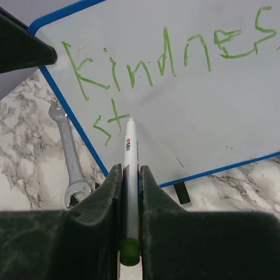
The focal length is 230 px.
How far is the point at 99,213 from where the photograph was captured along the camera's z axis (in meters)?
0.077

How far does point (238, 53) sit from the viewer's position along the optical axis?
0.193 metres

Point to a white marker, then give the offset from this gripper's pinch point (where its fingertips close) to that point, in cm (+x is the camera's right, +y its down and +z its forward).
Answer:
[129,157], offset (-0.3, -0.9, 0.2)

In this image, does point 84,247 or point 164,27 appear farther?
point 164,27

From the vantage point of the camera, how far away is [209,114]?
0.226 meters

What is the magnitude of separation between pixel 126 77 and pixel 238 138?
5.36 inches

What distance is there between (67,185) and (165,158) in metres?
0.171

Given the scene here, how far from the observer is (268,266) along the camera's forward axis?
0.029 metres

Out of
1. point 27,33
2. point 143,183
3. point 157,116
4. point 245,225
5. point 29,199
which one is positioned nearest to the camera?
point 245,225

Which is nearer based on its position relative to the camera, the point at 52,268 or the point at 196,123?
the point at 52,268

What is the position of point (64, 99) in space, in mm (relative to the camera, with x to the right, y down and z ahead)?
(-68, -37, 209)

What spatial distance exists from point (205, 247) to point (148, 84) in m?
0.187

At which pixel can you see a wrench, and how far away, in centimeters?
(71,157), 36.3 centimeters

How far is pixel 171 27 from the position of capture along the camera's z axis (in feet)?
0.592

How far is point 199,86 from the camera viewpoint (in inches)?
8.21

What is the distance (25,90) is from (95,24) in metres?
0.382

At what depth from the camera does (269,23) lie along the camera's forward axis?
0.182 m

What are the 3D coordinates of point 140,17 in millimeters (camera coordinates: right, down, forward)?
(0, -95, 176)

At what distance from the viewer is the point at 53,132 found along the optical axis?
0.409 meters
